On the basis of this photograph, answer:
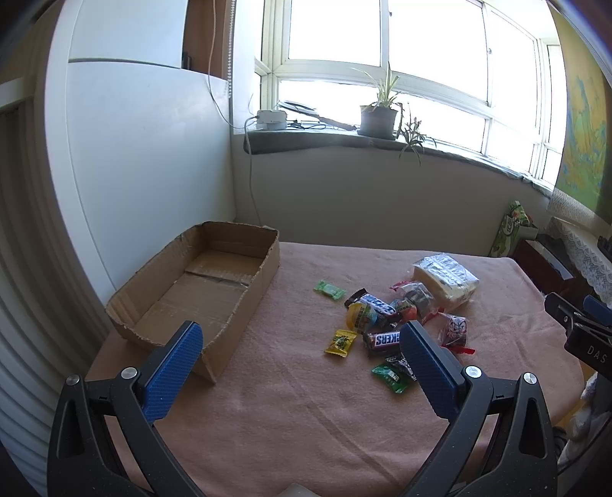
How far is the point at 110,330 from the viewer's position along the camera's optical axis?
257mm

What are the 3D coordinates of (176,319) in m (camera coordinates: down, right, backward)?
(0.092, -0.176, -0.288)

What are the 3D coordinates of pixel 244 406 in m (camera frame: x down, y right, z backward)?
(0.158, -0.059, -0.201)

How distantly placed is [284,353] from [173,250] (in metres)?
0.251

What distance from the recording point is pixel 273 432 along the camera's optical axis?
17.9 cm

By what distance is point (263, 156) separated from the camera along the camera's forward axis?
0.751 m

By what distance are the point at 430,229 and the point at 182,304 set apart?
0.902 m

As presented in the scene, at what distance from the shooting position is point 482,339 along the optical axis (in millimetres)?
261

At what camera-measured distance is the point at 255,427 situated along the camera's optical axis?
0.597 ft

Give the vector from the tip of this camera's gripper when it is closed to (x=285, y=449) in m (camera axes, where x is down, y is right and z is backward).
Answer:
(0.149, -0.015, -0.033)

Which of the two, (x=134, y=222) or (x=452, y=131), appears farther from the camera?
(x=452, y=131)

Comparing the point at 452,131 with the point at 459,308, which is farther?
the point at 452,131

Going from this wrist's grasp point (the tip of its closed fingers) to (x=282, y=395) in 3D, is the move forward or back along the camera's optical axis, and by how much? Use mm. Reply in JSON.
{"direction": "forward", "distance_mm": 86}

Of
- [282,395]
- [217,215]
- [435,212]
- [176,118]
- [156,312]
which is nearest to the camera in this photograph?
[282,395]

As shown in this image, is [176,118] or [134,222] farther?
[176,118]

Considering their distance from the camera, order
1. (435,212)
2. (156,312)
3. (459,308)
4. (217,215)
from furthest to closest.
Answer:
1. (435,212)
2. (217,215)
3. (459,308)
4. (156,312)

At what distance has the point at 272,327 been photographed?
30.0 centimetres

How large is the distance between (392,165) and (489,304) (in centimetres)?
57.7

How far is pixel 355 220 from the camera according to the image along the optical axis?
85.0 cm

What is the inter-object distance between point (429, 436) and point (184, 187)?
0.627 m

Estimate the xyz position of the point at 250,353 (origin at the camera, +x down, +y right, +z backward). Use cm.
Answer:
(11.9, -6.2, -26.1)

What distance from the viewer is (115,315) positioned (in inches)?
9.04

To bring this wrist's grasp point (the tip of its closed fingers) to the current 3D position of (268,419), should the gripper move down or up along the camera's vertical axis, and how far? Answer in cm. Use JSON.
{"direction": "down", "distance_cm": 13.1}

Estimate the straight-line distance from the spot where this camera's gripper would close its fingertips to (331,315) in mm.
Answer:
202

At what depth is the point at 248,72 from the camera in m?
0.736

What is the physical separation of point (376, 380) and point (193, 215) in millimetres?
538

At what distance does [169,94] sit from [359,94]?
1265 mm
